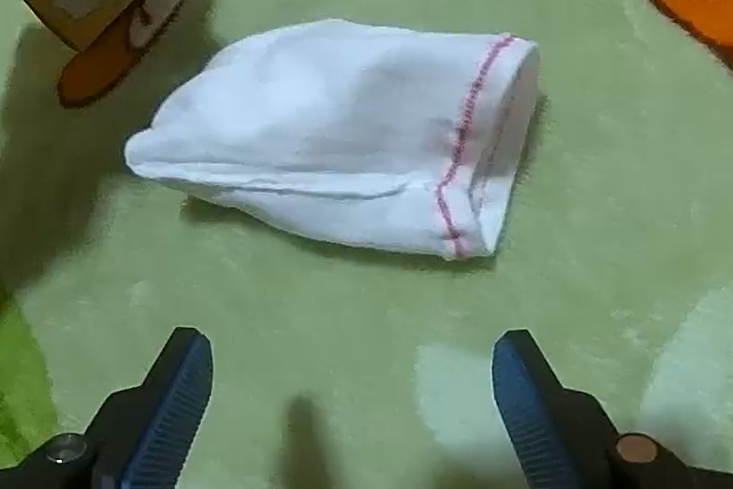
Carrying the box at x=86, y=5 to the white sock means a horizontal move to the right in the frame.
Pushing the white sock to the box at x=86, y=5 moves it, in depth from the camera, farther
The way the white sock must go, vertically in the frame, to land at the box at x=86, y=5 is up.
